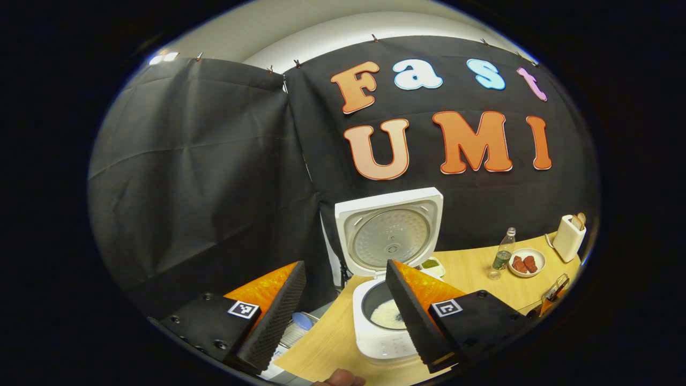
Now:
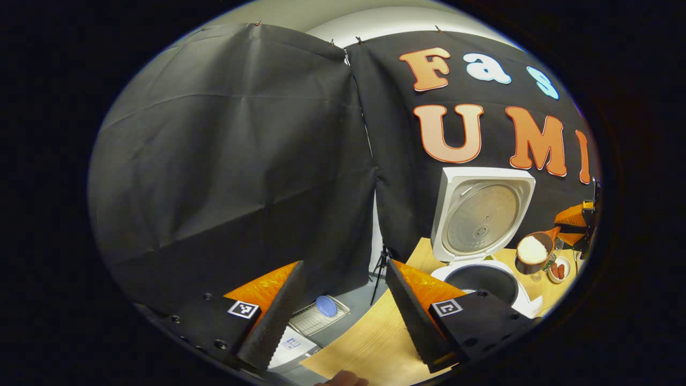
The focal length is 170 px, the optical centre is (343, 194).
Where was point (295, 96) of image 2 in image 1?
[229, 139]
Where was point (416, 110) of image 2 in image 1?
[346, 134]
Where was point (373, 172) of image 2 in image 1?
[316, 198]
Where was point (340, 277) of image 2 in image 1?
[306, 296]
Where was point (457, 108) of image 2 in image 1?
[383, 125]
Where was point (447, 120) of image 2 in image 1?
[374, 139]
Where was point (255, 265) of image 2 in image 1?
[221, 291]
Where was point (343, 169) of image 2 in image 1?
[283, 199]
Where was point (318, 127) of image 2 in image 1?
[253, 166]
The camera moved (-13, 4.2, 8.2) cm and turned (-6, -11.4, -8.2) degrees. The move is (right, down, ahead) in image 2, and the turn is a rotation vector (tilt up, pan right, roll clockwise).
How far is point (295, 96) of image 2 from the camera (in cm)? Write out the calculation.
Match in image 1: (229, 139)
Lens distortion: too large to triangulate
Estimated depth ≈ 53.3 cm
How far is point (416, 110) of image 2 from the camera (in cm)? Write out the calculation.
Match in image 1: (346, 134)
Lens distortion: too large to triangulate
Estimated depth ≈ 69.7 cm
